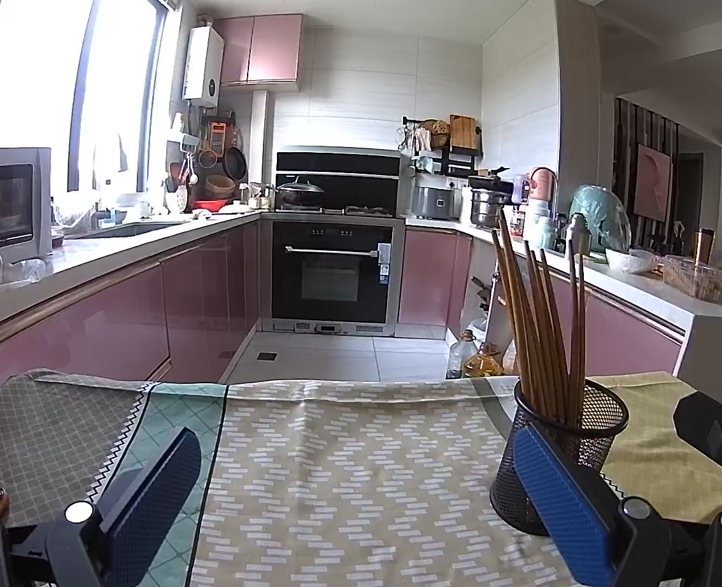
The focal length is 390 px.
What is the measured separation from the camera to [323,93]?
8.824ft

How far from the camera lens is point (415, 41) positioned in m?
2.595

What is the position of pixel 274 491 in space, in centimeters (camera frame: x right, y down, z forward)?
(-6.6, 15.0, 26.6)

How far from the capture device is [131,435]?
29.9 centimetres

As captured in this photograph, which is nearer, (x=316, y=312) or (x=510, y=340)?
(x=510, y=340)

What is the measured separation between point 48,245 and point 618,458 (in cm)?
107.2

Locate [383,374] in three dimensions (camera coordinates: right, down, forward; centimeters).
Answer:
(12.2, 43.1, 207.5)

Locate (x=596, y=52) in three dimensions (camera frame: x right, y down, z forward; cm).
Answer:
(125.9, -131.6, 152.3)

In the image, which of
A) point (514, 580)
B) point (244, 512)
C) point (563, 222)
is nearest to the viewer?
point (514, 580)

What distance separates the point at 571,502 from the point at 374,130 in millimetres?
2994

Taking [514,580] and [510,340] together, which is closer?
[514,580]

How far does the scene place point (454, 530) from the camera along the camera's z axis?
237 millimetres

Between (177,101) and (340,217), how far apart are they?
1.308 metres

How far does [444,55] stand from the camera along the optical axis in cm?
263.1

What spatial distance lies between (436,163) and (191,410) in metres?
2.788

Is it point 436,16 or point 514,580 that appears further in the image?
point 436,16

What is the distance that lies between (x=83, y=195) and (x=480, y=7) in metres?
2.482

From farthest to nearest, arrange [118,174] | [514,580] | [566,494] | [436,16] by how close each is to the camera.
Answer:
[436,16]
[118,174]
[514,580]
[566,494]

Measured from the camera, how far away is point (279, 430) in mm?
340

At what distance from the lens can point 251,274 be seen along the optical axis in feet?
7.473

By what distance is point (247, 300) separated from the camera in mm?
2218

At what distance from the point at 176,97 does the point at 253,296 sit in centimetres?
138.7

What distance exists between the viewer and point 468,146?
2.763 metres
